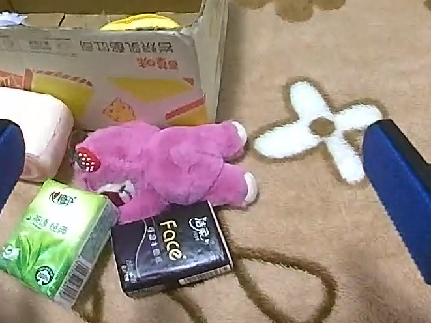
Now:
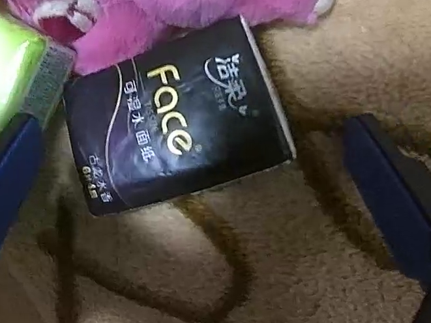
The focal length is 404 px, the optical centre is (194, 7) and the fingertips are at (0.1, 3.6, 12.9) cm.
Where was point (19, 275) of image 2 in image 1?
out of view
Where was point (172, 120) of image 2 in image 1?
[172, 245]
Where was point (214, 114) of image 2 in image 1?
[193, 243]
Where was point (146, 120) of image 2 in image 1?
[158, 245]
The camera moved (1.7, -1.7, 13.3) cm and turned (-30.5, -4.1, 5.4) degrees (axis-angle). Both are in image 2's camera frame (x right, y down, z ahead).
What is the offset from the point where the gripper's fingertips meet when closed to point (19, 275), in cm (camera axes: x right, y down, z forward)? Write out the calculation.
In image 1: out of view, so can't triangulate
Depth ≈ 12.2 cm
Right of the camera ≈ -6.9 cm
Down from the camera ≈ 10.6 cm
From the fingertips = (right, down, depth) - fingertips = (-6.9, 10.6, 12.2) - (0.1, 3.6, 12.9) = (-7.0, 7.0, -0.7) cm
Between the fingers? no
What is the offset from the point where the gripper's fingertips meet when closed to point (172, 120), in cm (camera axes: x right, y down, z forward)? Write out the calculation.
In image 1: (172, 245)
Lens distortion: too large to triangulate
Depth ≈ 11.1 cm
Right of the camera = (x - centre x) · depth / focal length = (172 - 194) · 11.1 / 404 = -0.6 cm
Down from the camera = (y - centre y) · depth / focal length = (120 - 7) · 11.1 / 404 = 3.1 cm
From the fingertips = (right, down, depth) - fingertips = (-0.6, 3.1, 11.1) - (0.1, 3.6, 12.9) = (-0.7, -0.5, -1.8) cm
Between the fingers? yes
